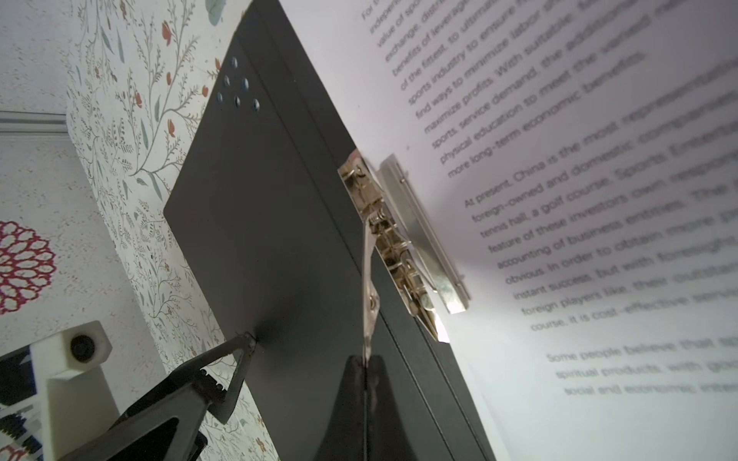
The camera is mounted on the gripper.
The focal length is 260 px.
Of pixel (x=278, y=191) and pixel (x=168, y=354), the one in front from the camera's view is pixel (x=278, y=191).
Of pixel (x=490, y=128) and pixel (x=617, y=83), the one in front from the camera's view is pixel (x=617, y=83).
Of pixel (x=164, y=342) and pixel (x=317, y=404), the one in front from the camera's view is pixel (x=317, y=404).
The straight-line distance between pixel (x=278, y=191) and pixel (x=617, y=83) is 16.8 cm.
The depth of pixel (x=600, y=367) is 9.4 cm.
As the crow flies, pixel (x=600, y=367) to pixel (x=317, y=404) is 19.6 cm.
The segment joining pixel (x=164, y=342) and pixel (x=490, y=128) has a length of 61.5 cm.
